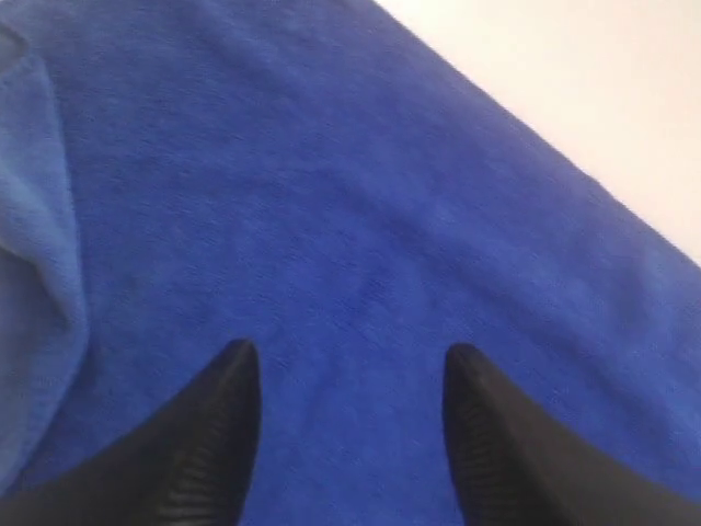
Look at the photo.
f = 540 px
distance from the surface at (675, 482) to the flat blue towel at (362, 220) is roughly 14.8 centimetres
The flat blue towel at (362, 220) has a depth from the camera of 22.6 centimetres.
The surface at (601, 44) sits 23.3 centimetres from the camera.
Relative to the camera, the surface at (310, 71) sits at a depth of 24.7 centimetres.
